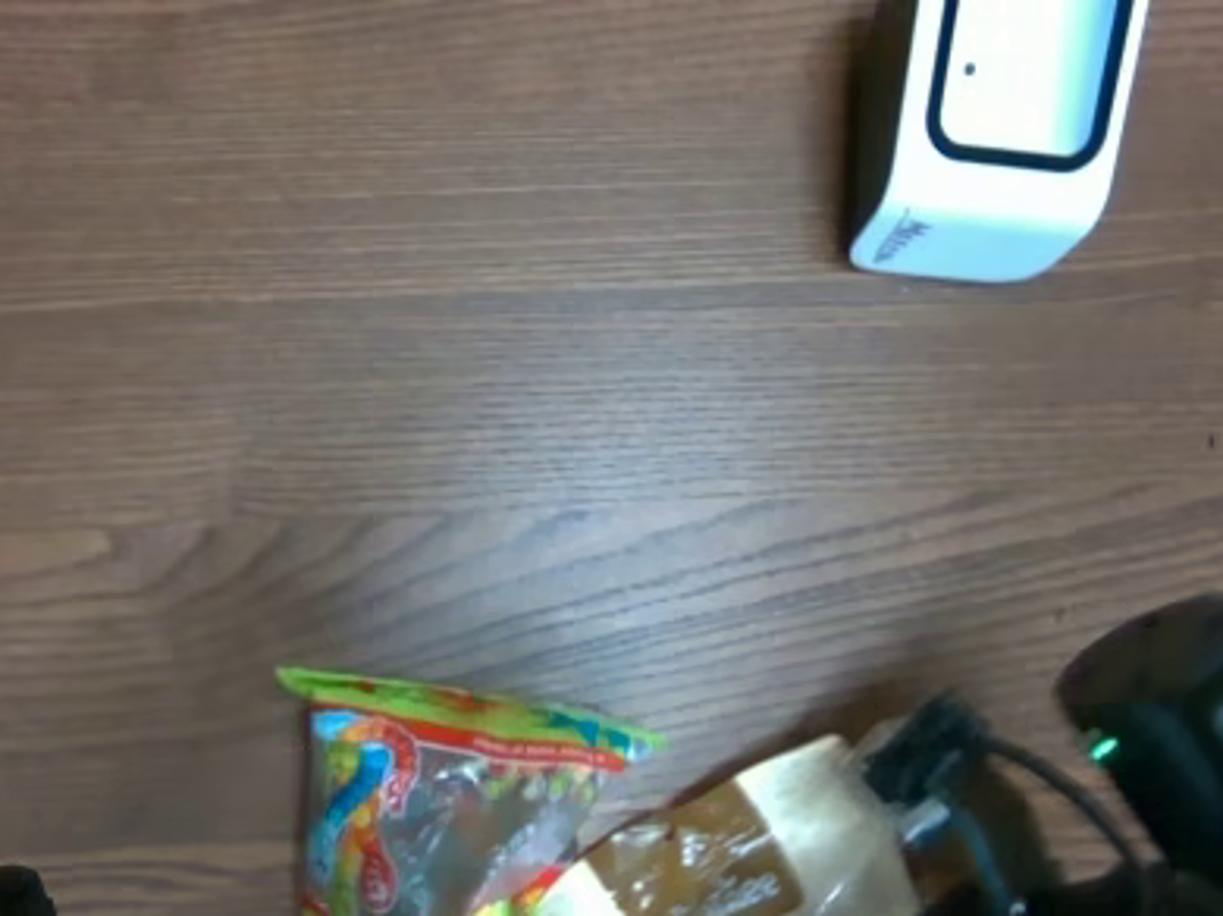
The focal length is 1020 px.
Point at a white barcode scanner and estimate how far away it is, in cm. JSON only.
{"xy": [995, 76], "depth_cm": 37.5}
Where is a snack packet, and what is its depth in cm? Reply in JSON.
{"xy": [459, 773], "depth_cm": 37.1}
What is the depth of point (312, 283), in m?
0.413
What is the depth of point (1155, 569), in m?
0.451
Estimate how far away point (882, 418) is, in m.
0.440
